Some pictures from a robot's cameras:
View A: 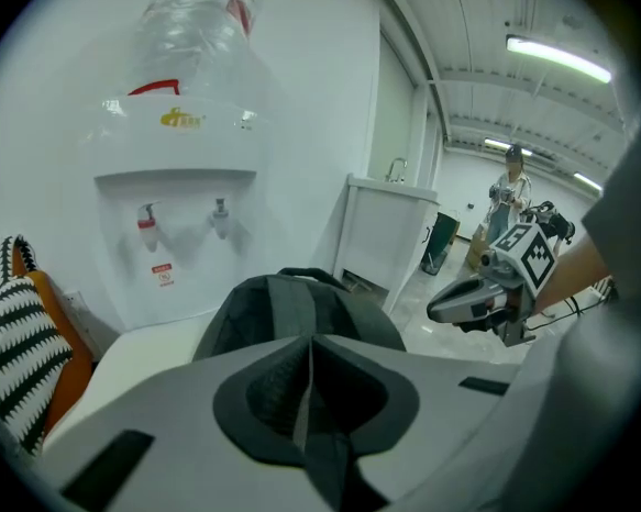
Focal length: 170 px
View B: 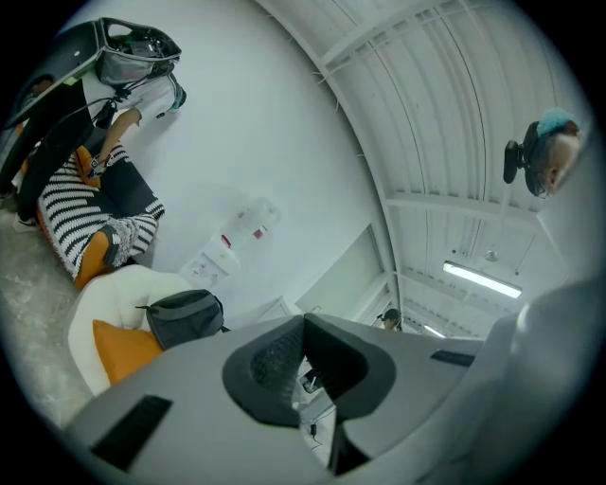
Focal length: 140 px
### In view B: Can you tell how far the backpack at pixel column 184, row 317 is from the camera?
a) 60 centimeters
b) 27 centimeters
a

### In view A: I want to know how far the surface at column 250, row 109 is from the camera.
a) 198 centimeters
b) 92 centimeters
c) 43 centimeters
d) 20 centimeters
c

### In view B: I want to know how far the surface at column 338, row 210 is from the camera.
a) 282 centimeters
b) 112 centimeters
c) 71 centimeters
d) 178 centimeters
d

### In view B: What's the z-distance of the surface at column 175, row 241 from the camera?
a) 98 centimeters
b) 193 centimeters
a

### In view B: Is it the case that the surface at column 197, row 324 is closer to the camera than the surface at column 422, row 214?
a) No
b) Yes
b

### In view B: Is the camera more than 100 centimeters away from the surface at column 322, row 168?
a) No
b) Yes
b

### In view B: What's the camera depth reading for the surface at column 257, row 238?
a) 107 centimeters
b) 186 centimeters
a

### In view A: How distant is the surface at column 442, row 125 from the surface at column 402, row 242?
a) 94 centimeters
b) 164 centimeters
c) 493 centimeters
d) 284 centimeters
c

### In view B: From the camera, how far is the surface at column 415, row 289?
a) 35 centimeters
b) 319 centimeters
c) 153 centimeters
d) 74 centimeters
b

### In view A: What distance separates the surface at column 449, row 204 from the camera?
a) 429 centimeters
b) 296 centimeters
a

